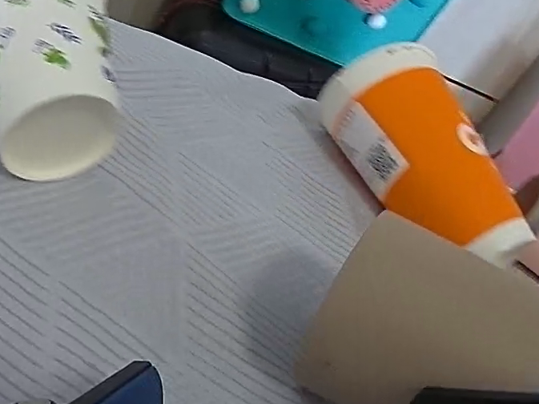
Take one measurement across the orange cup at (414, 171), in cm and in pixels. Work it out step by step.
Real size ≈ 6.6 cm
Edge pixels: (375, 194), (478, 135)
Apparent size = √((478 − 375)² + (194 − 135)²) = 119 px
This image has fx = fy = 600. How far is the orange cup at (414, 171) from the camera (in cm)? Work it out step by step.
Depth = focal length × real size ÷ apparent size = 600 × 6.6 ÷ 119 = 33.3 cm
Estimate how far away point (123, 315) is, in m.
0.20
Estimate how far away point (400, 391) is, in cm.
18.5
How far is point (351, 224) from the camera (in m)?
0.32
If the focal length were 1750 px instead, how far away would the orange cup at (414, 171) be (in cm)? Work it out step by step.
Depth = focal length × real size ÷ apparent size = 1750 × 6.6 ÷ 119 = 97.1 cm
